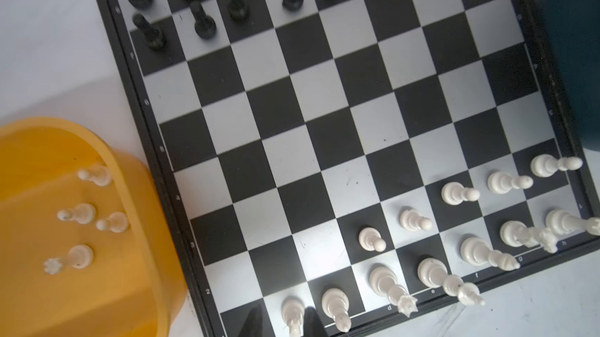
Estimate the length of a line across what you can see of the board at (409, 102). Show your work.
True size ~ 31.5 cm
Edges: (156, 183), (551, 57)
Size in pixels = sqrt((551 - 156)**2 + (183 - 57)**2) = 415 px
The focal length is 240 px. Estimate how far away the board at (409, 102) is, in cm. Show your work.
Depth = focal length * true size / size in pixels = 240 * 31.5 / 415 = 18.2 cm
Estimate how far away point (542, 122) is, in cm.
18.3
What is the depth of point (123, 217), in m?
0.195
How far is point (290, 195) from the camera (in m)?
0.182
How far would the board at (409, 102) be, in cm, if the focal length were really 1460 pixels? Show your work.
Depth = focal length * true size / size in pixels = 1460 * 31.5 / 415 = 110.8 cm
